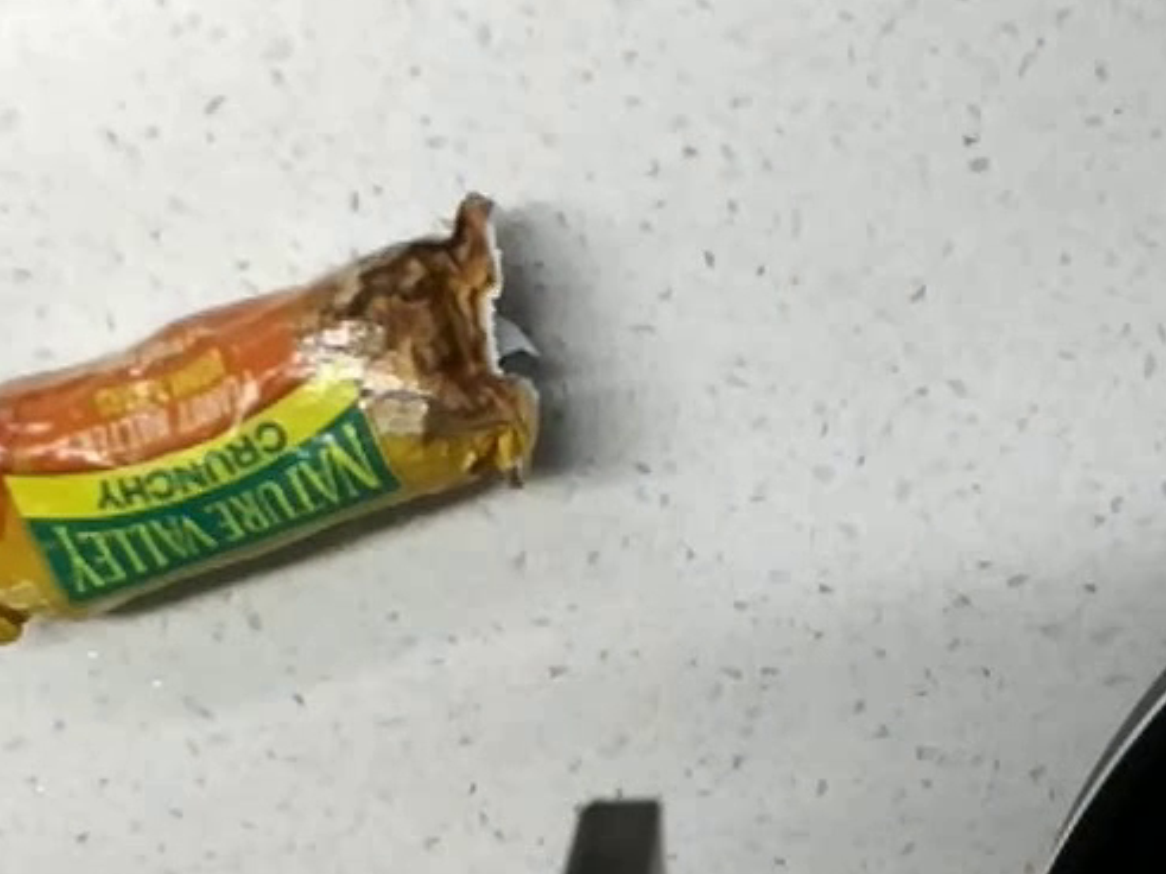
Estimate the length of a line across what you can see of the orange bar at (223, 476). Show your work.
True size ≈ 4.2 cm
Opposite edges: (169, 325), (254, 562)
Size in pixels = √((254 − 169)² + (562 − 325)²) = 252 px
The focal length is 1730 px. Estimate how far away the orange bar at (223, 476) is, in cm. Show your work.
Distance = focal length × true size ÷ size in pixels = 1730 × 4.2 ÷ 252 = 28.8 cm
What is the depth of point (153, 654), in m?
0.33
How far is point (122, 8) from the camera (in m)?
0.30
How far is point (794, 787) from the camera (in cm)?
32.8
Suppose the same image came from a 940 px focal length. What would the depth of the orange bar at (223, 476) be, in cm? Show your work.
Distance = focal length × true size ÷ size in pixels = 940 × 4.2 ÷ 252 = 15.7 cm
